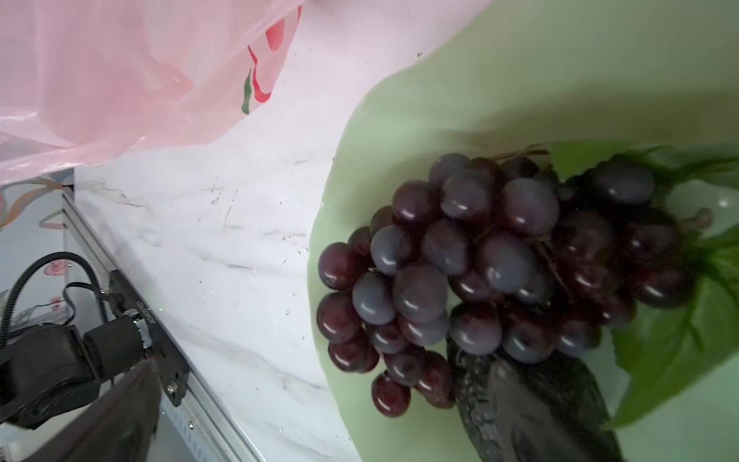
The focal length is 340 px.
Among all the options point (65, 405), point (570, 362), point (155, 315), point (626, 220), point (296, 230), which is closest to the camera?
point (626, 220)

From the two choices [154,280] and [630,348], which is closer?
[630,348]

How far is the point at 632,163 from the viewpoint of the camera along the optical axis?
126 millimetres

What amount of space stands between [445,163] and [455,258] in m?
0.037

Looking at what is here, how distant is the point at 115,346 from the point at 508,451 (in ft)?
1.500

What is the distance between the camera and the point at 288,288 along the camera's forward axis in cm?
27.6

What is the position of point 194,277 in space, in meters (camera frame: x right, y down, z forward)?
(-0.190, 0.046, 0.349)

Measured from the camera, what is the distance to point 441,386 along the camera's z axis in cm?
16.3

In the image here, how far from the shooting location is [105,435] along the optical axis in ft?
0.231

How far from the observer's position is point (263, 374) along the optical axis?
32.2 centimetres

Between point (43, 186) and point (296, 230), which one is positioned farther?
point (43, 186)

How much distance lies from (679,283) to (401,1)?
0.160 meters

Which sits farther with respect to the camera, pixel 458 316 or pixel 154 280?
pixel 154 280

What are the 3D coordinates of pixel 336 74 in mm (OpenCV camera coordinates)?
(-22, -94, 205)

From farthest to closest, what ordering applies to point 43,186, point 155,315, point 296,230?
point 43,186
point 155,315
point 296,230

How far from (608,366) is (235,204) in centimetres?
26.1

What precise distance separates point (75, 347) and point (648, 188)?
1.672 ft

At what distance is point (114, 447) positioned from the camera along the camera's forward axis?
75 millimetres

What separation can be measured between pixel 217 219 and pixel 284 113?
0.129 m

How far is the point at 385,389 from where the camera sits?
0.163 m

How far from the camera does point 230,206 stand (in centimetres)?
29.1

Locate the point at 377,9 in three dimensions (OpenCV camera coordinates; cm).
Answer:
(0.4, -11.7, 18.1)

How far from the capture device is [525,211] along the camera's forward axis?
4.51 inches
